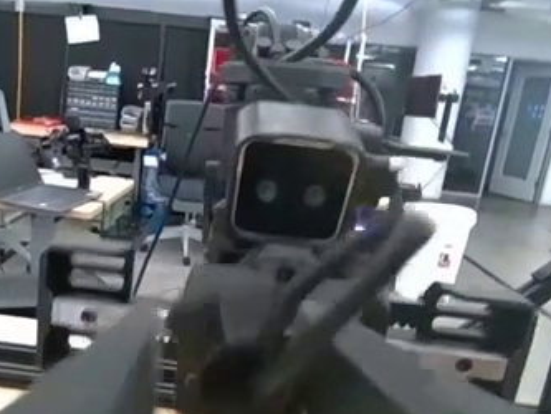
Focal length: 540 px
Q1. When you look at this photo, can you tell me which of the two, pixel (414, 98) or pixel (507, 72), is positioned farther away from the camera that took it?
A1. pixel (507, 72)

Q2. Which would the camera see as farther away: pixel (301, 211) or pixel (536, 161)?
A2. pixel (536, 161)

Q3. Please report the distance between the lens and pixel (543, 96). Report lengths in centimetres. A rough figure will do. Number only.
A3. 583

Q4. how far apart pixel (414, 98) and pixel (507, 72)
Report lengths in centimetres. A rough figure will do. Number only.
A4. 157

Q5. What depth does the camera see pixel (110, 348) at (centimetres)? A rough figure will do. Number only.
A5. 8

